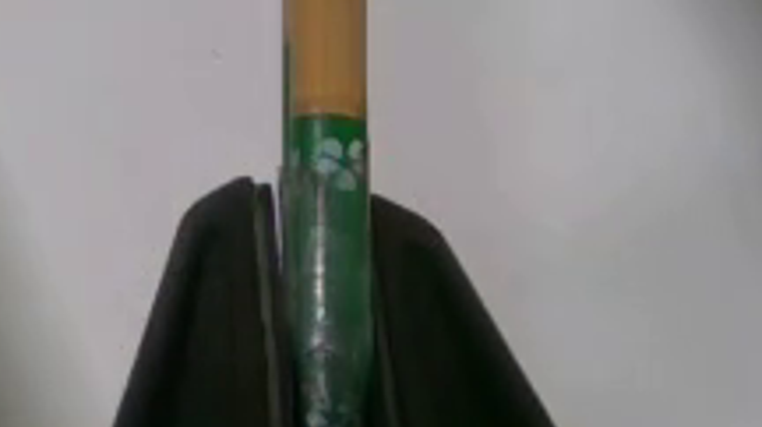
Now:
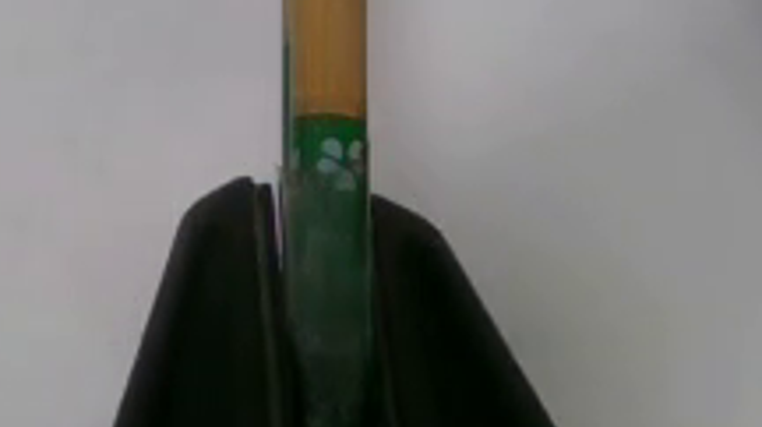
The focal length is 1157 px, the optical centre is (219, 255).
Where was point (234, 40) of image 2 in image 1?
[396, 163]
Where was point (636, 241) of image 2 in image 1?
[676, 327]
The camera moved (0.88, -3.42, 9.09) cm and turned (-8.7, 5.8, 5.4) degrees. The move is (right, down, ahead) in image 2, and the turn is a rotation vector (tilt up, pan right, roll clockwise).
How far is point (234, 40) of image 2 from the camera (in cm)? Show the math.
Match in image 1: (396, 163)
Lens distortion: small
Corrected for the turn = (396, 163) rotated by (8.7, -5.8, -5.4) degrees = (262, -27)
Parallax in y = -27 - 40 = -67 px
Pixels from centre = -27 - 255 = -282 px
Depth = (focal length × move down - pixels from centre × move ahead) / parallax = (1157 × (-3.42) - (-282) × 9.09) / (-67) = (-3956.94 - (-2563.38)) / (-67) = -1393.56 / (-67) = 20.8 cm
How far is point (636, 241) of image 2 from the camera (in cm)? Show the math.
Match in image 1: (676, 327)
Lens distortion: small
Corrected for the turn = (676, 327) rotated by (8.7, -5.8, -5.4) degrees = (544, 115)
Parallax in y = 115 - 241 = -126 px
Pixels from centre = 115 - 255 = -140 px
Depth = (focal length × move down - pixels from centre × move ahead) / parallax = (1157 × (-3.42) - (-140) × 9.09) / (-126) = (-3956.94 - (-1272.6)) / (-126) = -2684.34 / (-126) = 21.3 cm
